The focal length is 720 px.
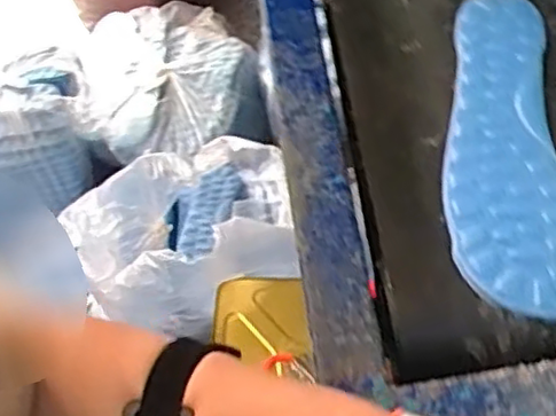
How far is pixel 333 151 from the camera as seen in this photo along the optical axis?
49.3cm

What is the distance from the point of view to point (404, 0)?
0.552 meters

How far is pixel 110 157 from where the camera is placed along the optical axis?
3.706ft

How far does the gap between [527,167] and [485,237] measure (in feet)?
0.200

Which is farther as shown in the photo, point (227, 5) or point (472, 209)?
point (227, 5)

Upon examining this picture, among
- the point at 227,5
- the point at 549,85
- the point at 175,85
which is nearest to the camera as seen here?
the point at 549,85

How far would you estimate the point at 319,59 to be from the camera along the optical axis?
0.532 meters

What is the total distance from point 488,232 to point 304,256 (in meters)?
0.117

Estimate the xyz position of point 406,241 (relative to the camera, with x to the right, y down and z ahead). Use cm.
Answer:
(8.3, 2.1, 46.3)

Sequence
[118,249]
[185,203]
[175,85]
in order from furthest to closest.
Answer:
[175,85] > [185,203] > [118,249]

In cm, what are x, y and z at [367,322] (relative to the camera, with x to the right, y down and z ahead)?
(5.4, 6.9, 43.2)

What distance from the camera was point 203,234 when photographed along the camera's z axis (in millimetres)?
984

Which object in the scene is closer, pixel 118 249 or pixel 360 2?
pixel 360 2

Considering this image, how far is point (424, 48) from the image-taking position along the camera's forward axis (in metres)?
0.533

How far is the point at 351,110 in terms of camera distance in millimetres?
522

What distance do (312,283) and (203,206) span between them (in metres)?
0.577

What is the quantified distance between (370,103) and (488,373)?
210mm

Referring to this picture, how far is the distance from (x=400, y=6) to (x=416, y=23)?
20mm

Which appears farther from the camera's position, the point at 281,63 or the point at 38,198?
the point at 38,198

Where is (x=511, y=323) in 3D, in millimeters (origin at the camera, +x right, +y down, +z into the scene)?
(143, 71, 436)

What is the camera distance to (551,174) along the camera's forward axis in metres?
0.467

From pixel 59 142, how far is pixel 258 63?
33.7cm

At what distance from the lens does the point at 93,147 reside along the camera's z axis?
1.132 m
